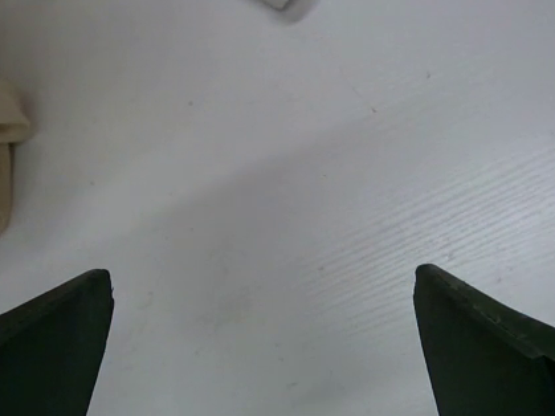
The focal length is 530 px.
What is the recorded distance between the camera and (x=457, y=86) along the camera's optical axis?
0.985ft

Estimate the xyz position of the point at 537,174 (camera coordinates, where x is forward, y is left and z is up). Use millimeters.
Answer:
(271, -136, 18)

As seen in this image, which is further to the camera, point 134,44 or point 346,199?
point 134,44

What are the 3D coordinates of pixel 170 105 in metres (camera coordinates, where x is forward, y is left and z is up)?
(0.360, 0.074, 0.070)

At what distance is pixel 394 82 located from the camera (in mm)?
314

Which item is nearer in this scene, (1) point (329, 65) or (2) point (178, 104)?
(1) point (329, 65)

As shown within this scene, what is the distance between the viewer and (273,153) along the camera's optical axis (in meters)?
0.32

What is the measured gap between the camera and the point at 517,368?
0.08 metres

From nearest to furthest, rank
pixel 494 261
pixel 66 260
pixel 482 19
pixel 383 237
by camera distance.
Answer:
pixel 494 261 < pixel 383 237 < pixel 482 19 < pixel 66 260

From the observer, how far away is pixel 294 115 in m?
0.33

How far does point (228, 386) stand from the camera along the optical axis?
0.28 m

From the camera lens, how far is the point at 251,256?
0.31 meters

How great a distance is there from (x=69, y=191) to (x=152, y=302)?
0.355 feet

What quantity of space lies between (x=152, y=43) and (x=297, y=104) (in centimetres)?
13.0

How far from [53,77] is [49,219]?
11.8 centimetres

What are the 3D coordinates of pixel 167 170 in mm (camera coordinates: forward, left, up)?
(344, 72, 25)

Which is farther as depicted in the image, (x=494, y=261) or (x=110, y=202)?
(x=110, y=202)

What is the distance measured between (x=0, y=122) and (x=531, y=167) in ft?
1.15

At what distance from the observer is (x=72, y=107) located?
1.272 ft

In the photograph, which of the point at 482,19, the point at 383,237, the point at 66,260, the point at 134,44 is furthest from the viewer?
the point at 134,44

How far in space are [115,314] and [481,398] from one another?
0.26m

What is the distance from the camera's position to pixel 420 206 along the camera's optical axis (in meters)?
0.28

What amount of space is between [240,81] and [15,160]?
18.2 cm
